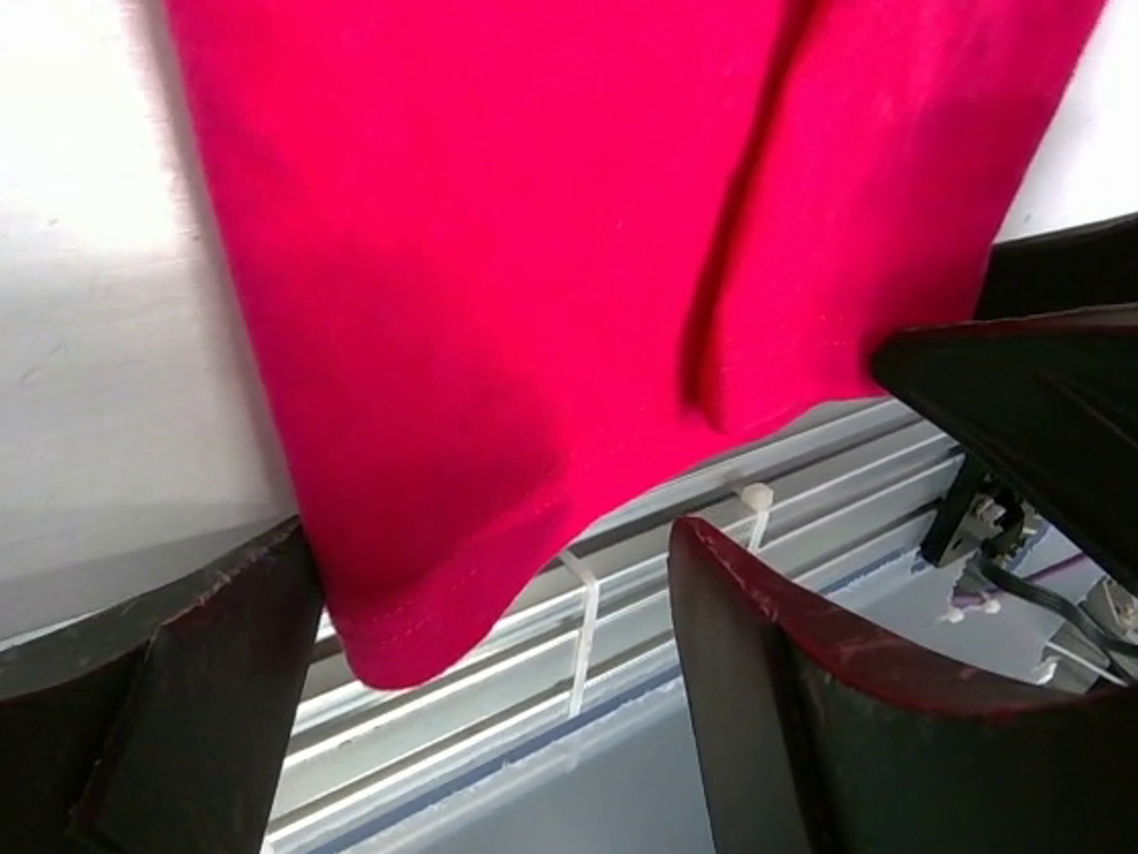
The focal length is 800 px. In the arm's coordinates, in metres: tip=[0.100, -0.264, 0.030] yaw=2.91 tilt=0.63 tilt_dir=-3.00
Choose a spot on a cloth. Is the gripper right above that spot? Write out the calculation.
Cloth: at (571, 211)
Spot straight below the gripper: (473, 512)
Offset right in the image ~ 0.024 m
Offset up in the image ~ 0.053 m
Image right, in the arm's axes = (cos(yaw), sin(yaw)) = (cos(2.91), sin(2.91)) = (-0.973, 0.230)
Image up, in the arm's axes = (-sin(yaw), cos(yaw)) = (-0.230, -0.973)
Move = offset right * image right + offset up * image up = 0.024 * (-0.973, 0.230) + 0.053 * (-0.230, -0.973) = (-0.036, -0.046) m
New position = tip + move = (0.100, -0.264) + (-0.036, -0.046) = (0.064, -0.310) m
Length of the move = sqrt((-0.036)**2 + (-0.046)**2) = 0.058 m
Lined up (within 0.02 m)? 0.058 >= 0.02, so no
